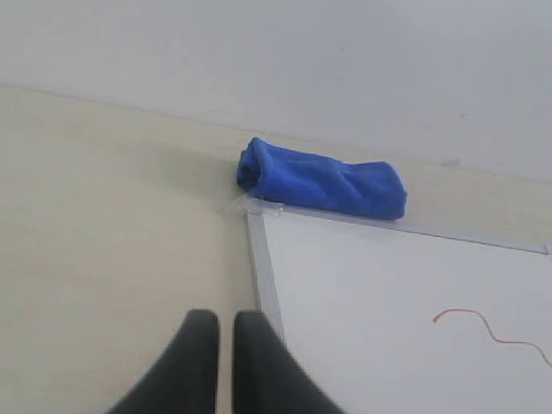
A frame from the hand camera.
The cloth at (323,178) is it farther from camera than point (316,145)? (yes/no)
No
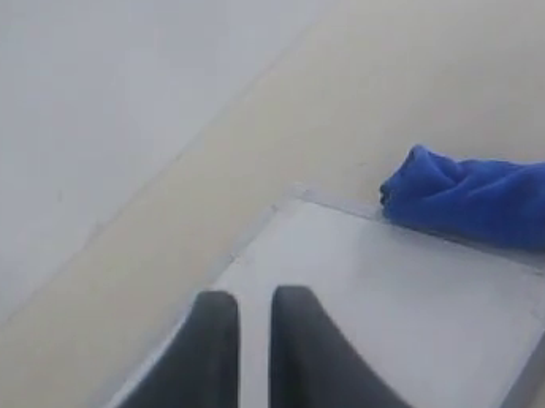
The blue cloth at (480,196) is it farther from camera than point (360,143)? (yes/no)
No
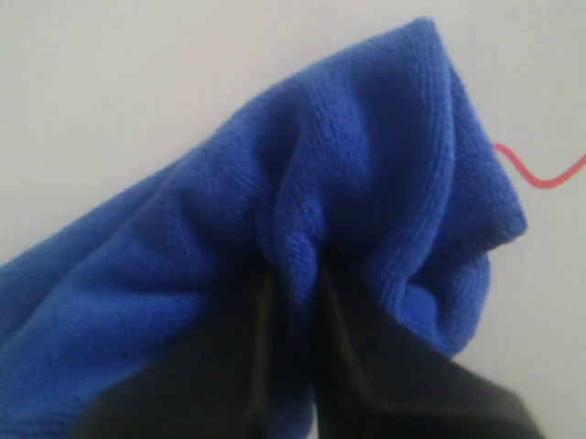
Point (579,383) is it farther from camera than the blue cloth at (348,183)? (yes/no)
Yes
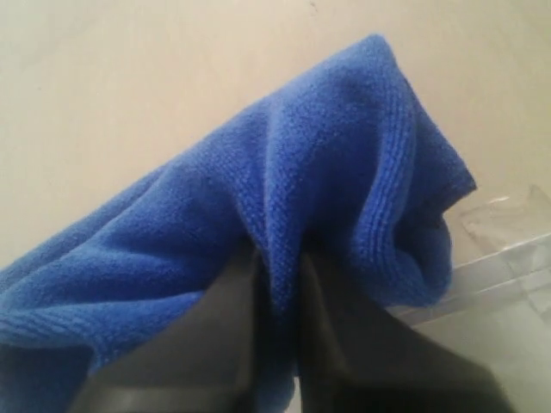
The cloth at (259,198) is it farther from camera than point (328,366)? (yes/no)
Yes
